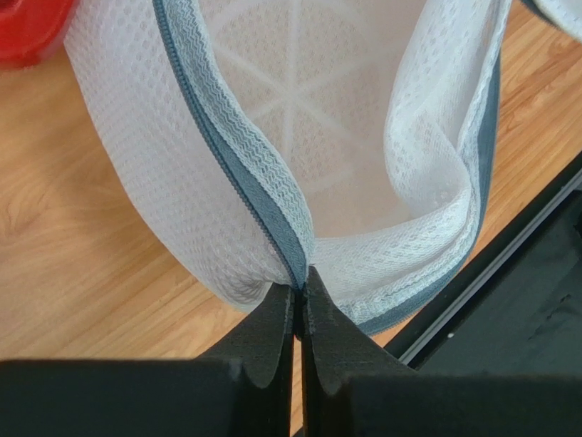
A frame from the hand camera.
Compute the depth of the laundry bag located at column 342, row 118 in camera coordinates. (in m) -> 0.223 metres
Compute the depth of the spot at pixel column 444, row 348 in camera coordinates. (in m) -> 0.294 metres
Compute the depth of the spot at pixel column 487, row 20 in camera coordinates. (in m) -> 0.175 metres
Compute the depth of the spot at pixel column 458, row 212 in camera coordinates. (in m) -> 0.156 metres
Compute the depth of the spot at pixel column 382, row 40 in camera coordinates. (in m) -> 0.218 metres
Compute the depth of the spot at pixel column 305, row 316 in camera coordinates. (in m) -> 0.101 metres
